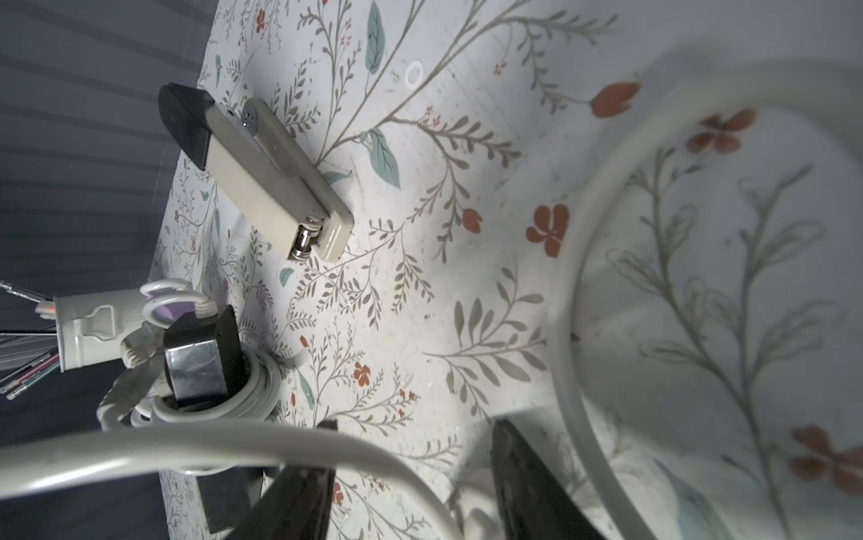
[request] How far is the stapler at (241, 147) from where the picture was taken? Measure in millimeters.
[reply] Roughly 171mm
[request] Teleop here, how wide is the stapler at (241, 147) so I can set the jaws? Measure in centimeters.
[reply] Roughly 5.6cm
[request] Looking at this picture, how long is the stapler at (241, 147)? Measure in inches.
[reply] Roughly 5.5in
